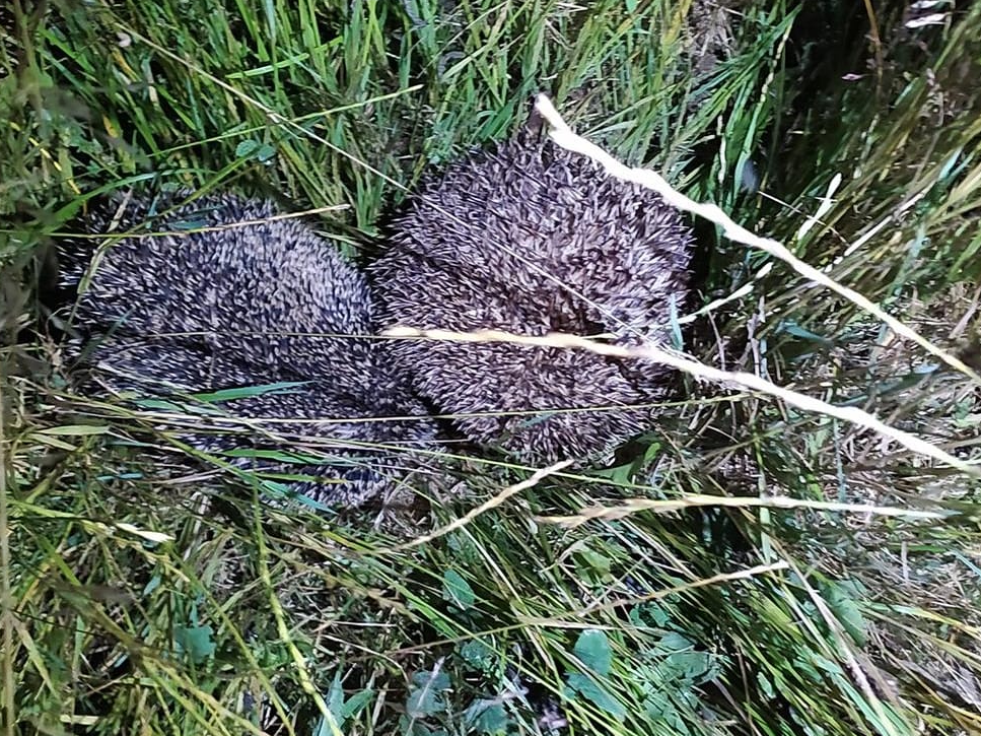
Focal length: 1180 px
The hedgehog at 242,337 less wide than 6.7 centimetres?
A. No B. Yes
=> A. No
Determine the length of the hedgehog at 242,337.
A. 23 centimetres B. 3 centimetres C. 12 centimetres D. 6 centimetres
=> A. 23 centimetres
